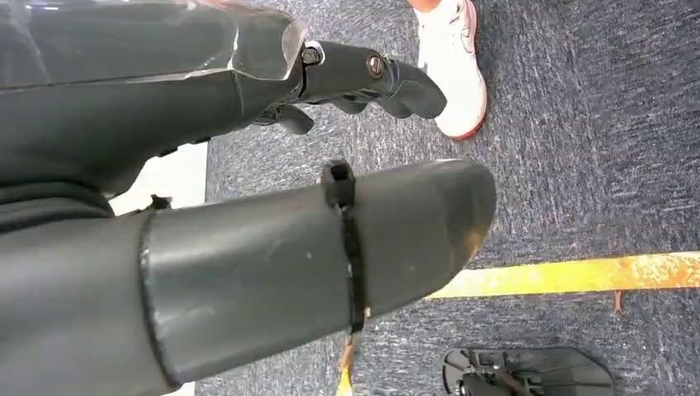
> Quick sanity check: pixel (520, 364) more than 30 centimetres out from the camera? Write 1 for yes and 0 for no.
1
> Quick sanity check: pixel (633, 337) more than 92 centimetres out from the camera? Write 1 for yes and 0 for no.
0
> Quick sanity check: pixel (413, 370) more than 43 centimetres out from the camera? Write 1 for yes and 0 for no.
1
